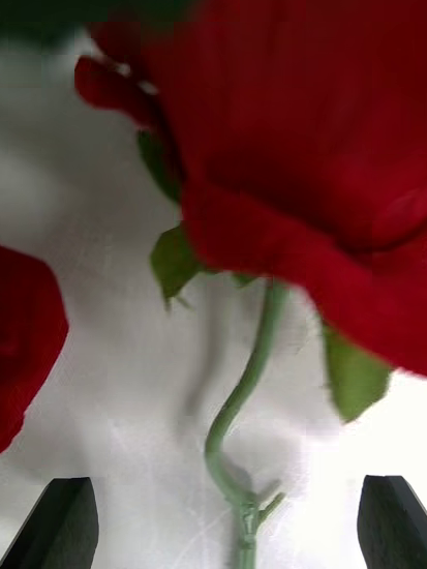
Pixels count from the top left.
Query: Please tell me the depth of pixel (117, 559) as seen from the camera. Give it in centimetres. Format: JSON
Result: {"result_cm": 11}
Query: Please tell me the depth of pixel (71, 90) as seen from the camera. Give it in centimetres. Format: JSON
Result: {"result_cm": 9}
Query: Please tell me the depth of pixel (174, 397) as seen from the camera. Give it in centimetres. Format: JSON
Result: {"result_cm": 11}
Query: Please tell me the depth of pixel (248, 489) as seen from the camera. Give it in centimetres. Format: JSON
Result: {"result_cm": 11}
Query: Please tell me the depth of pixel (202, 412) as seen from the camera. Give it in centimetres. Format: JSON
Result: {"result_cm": 11}
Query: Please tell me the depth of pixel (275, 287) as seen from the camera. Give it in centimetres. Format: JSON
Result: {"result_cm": 11}
